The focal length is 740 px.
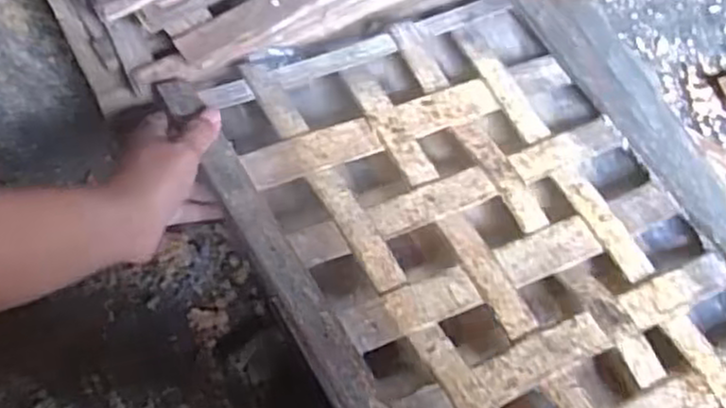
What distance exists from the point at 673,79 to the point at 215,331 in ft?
1.692

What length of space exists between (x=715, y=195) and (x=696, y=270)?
81 millimetres

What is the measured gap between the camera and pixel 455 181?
564mm

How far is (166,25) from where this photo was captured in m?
0.574

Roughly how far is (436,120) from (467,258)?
13.5 cm

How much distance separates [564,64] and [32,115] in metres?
0.503

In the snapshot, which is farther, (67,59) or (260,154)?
(67,59)

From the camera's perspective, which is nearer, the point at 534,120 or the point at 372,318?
the point at 372,318

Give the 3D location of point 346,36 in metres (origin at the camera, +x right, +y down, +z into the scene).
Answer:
(-0.014, -0.151, 0.680)

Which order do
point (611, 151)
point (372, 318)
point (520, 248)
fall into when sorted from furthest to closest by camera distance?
point (611, 151) → point (520, 248) → point (372, 318)

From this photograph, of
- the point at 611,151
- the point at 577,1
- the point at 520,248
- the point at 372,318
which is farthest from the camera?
the point at 577,1

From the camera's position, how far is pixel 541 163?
587mm

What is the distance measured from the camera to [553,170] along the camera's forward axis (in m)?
0.581

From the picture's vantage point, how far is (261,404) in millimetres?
587

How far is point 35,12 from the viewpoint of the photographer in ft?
2.671

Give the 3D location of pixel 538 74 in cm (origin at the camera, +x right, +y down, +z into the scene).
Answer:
(15.4, -11.4, 64.4)

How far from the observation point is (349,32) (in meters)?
0.678

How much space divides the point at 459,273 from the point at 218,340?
0.218m

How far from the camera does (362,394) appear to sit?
45.1 centimetres

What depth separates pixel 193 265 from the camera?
25.86 inches

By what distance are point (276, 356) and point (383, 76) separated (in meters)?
0.259

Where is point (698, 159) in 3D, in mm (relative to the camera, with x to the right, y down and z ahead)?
(291, -39, 624)

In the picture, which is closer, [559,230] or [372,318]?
[372,318]
